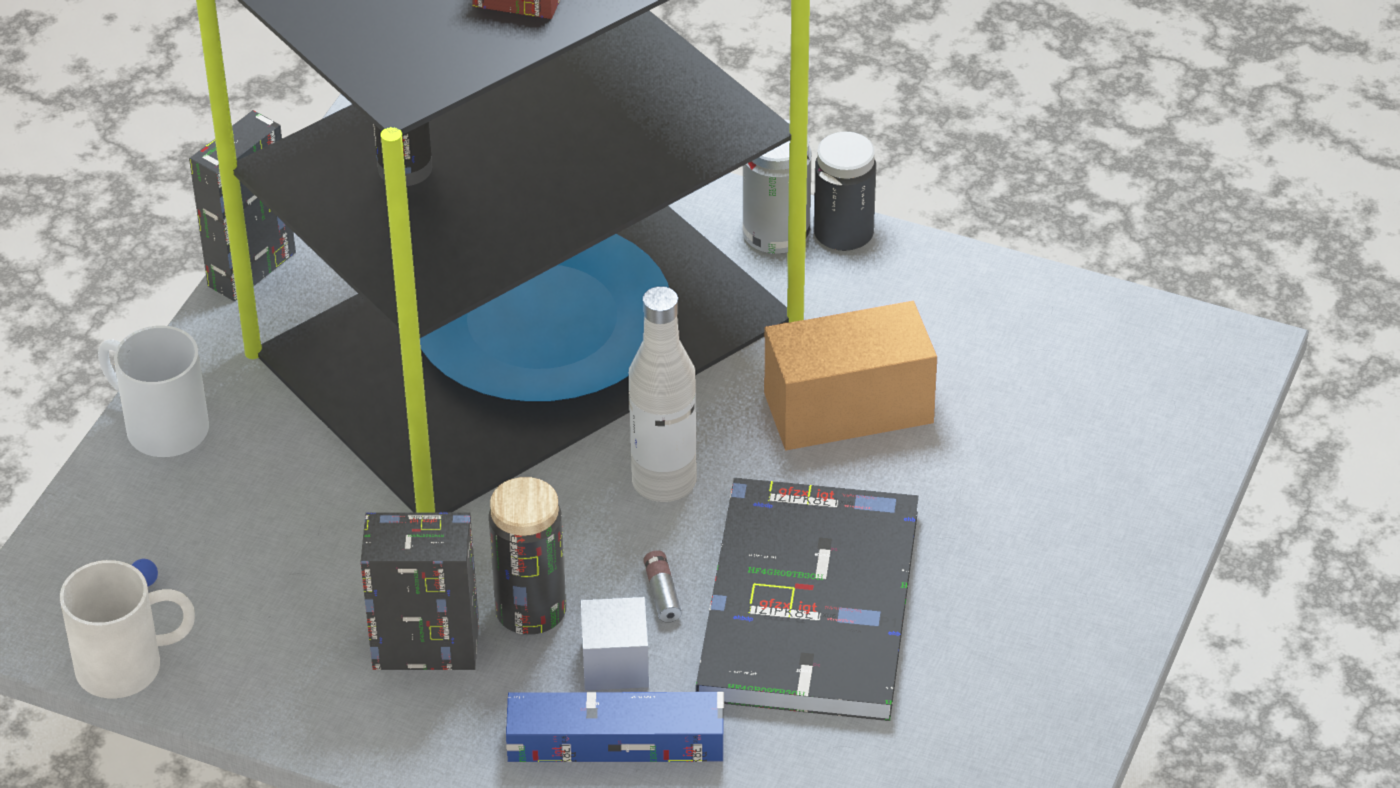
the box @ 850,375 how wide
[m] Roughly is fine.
Approximately 0.1m.
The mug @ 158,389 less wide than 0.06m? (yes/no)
No.
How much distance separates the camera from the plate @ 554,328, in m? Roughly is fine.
Approximately 3.4m.
